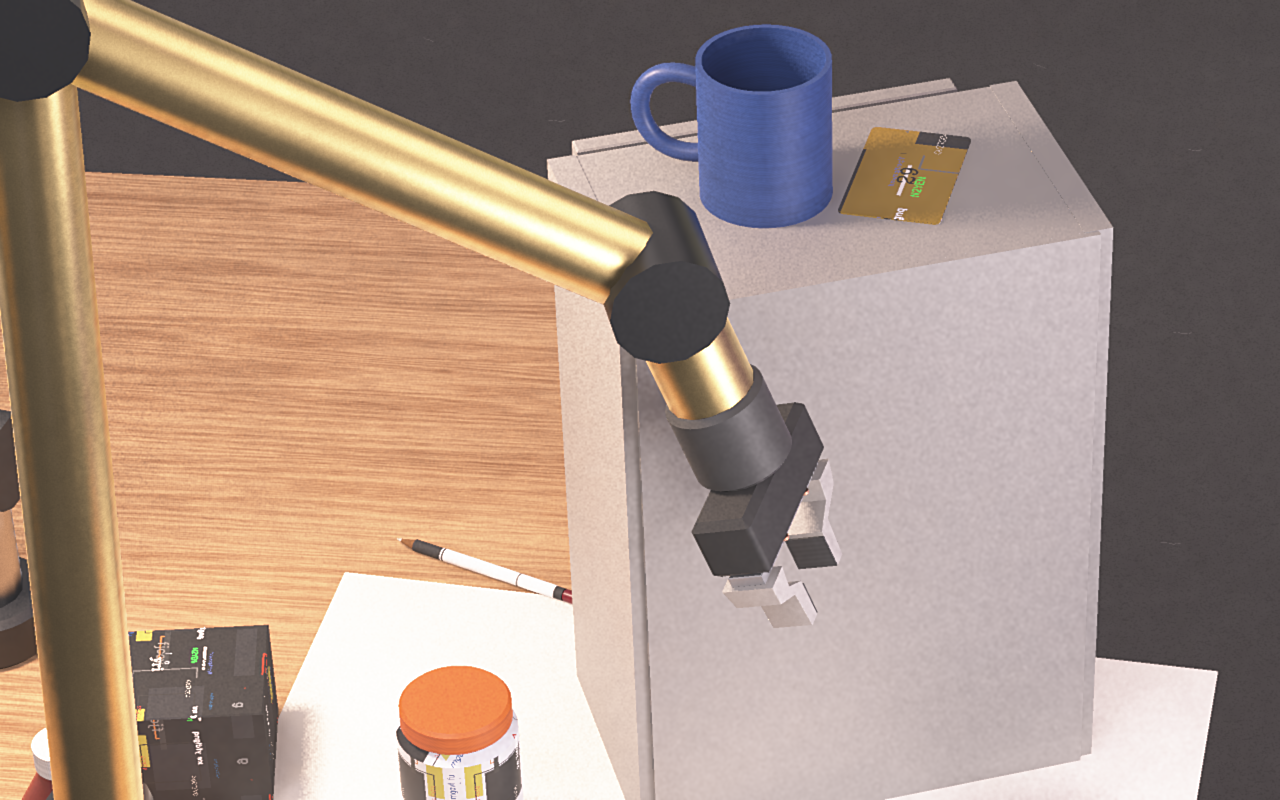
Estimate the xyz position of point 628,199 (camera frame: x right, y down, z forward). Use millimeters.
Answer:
(-5, -95, 1878)

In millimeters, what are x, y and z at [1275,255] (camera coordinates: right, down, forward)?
(630, -143, 3935)

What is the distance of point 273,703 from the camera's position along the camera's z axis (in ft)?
7.415

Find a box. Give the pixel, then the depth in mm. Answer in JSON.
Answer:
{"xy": [206, 712], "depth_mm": 2192}

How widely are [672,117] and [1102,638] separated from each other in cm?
95.9

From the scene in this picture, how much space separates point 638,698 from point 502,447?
0.398m

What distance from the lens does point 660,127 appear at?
7.083 ft

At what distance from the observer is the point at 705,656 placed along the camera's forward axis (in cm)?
211.9

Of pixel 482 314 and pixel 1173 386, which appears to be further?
pixel 1173 386

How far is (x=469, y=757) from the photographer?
2.124m

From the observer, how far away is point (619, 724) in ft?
7.196

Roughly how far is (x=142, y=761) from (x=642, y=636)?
12.03 inches

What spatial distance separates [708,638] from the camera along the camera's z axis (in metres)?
2.112

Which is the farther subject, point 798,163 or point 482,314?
point 482,314

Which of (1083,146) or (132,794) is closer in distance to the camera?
(132,794)

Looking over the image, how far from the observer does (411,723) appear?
2.123 metres

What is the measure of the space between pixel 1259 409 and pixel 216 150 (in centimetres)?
114.8

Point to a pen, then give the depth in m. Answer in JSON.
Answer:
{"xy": [489, 569], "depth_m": 2.382}

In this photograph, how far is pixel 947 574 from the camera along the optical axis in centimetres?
213.0
